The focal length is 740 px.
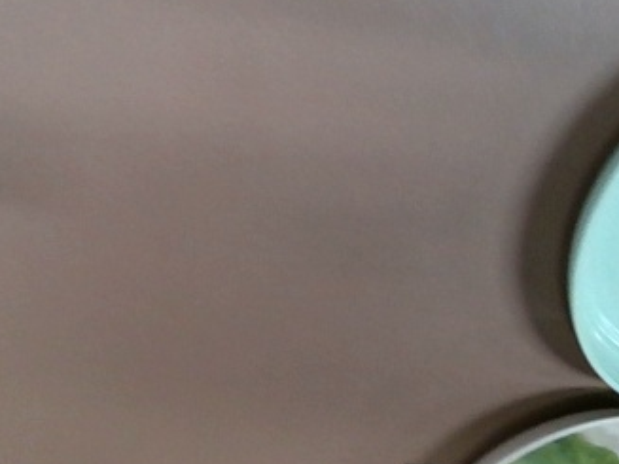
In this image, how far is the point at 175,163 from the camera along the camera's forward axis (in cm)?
30.4

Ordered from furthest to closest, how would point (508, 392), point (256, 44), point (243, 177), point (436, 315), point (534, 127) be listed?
point (508, 392), point (436, 315), point (534, 127), point (243, 177), point (256, 44)

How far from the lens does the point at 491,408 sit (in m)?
0.402

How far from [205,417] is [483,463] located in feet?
0.486

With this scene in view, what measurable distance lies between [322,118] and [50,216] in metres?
0.123

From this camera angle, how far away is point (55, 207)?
0.987 ft

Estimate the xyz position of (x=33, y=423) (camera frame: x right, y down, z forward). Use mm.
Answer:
(-134, 93, 345)

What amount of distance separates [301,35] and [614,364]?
0.223m

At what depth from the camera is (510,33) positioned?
31.2 centimetres

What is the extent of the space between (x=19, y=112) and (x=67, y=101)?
1.9 centimetres

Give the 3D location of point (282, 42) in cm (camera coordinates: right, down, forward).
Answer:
(-1.1, -7.6, 29.3)

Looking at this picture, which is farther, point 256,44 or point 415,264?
point 415,264

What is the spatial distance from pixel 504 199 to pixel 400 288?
0.063 metres

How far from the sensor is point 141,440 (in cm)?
36.3

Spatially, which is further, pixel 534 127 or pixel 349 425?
pixel 349 425

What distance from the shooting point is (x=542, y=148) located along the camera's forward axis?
339 millimetres

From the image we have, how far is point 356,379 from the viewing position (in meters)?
0.375

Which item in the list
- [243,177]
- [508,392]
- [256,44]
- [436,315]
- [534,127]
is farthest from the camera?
[508,392]

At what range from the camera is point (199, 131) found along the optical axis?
0.301 metres

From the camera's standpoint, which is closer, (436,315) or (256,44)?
(256,44)

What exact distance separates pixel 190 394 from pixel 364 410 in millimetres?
91

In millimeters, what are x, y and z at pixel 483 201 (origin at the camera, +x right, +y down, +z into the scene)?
(79, -14, 345)

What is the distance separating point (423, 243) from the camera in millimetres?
348
